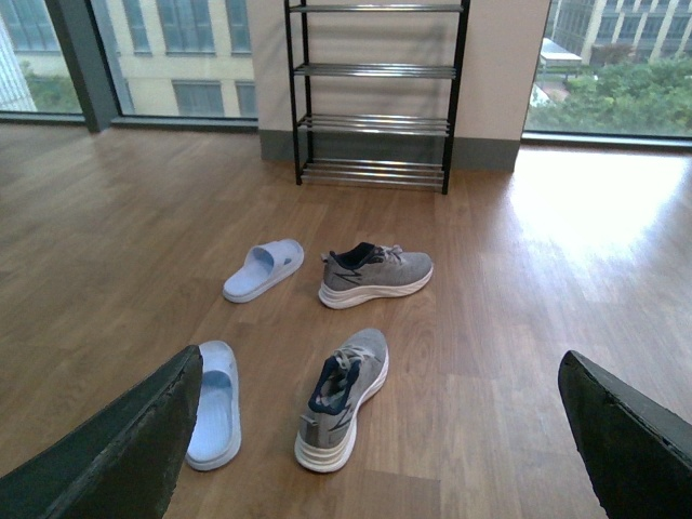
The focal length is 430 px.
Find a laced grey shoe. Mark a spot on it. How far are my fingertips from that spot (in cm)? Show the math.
Where the fingertips would meet: at (380, 361), depth ≈ 10.0 cm
Laced grey shoe: at (354, 373), depth ≈ 61.7 cm
Forward = object depth − fingertip depth = 61.7 − 10.0 = 51.7 cm
Right of the fingertips ≈ 0.3 cm
Down from the fingertips ≈ 13.4 cm
Distance = √(forward² + right² + down²) = √(51.7² + 0.3² + 13.4²) = 53.4 cm
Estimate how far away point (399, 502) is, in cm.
57.8
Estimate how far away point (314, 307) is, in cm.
92.6
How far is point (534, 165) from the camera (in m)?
1.64
